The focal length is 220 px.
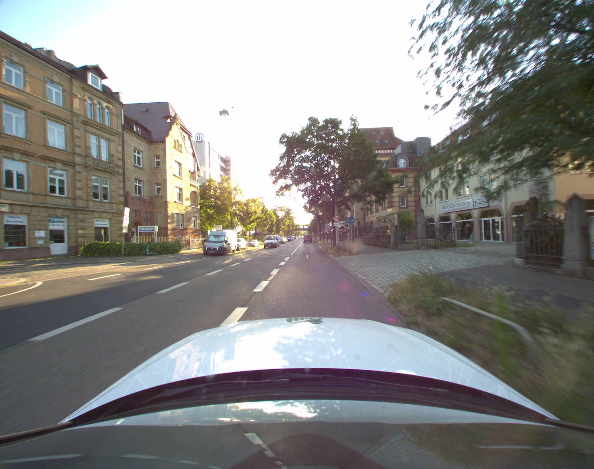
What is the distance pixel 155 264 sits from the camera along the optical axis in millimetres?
15435

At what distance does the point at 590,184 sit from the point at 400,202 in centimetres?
1893

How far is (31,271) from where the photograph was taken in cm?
1208

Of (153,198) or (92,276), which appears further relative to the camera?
(153,198)

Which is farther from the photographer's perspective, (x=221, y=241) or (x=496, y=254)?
(x=221, y=241)

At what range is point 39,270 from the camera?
41.5ft

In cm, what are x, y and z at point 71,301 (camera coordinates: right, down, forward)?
(-601, 176, 582)

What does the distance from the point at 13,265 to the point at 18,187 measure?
6329mm

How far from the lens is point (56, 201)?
1832cm

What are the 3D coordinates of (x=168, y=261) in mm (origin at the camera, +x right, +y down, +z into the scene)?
(-10092, 2149, 16937)

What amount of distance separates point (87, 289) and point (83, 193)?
18.4m

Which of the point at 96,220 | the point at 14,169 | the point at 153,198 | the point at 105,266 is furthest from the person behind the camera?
the point at 153,198

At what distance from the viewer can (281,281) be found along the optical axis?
744 centimetres

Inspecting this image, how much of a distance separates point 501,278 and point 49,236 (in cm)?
2815

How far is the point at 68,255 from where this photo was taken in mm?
18708

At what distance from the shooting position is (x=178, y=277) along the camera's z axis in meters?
8.84

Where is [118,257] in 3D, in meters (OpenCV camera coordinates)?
(-15.45, 2.03, 18.80)

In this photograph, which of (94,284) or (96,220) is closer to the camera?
(94,284)

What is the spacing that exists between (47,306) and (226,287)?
4.14 metres

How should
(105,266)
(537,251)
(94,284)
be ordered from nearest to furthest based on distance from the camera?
(537,251)
(94,284)
(105,266)

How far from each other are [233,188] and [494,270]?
45281 mm

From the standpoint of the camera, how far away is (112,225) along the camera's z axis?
22.3 meters

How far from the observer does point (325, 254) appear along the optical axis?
1757 centimetres
